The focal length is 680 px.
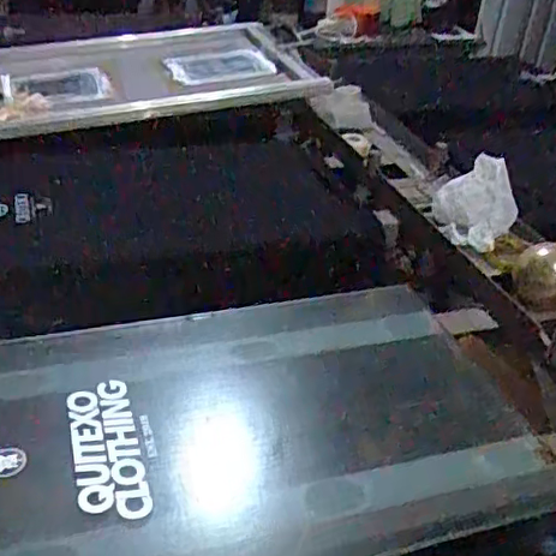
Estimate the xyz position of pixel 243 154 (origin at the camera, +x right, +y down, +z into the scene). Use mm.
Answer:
(-54, -193, 1074)

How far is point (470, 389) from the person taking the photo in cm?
83.8

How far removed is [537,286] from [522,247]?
96 millimetres

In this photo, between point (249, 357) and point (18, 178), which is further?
point (249, 357)

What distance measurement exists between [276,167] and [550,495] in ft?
2.27

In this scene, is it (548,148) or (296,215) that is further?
(296,215)

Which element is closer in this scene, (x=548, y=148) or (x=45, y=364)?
(x=45, y=364)

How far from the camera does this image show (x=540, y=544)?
671 millimetres

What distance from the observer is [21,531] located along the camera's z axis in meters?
0.62

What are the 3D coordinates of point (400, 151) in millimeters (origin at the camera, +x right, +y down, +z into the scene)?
(248, -255, 1392)

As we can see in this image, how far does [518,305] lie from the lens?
102.0 cm

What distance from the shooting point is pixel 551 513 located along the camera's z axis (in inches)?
27.77

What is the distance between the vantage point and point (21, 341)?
82.7cm

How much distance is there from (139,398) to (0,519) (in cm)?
19.8

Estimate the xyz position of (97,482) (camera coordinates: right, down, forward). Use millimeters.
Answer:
(-177, 201, 668)

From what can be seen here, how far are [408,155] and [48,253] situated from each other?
86.4cm

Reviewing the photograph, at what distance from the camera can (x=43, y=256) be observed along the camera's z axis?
0.75 meters

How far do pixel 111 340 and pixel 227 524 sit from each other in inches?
11.85

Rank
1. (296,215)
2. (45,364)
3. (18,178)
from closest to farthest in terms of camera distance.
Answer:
(18,178) < (45,364) < (296,215)

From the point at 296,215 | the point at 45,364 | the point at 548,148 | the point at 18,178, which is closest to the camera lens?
the point at 18,178

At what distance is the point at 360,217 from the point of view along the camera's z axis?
124.9cm

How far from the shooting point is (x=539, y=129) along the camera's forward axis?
108.2 cm

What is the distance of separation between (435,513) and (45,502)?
0.38 m
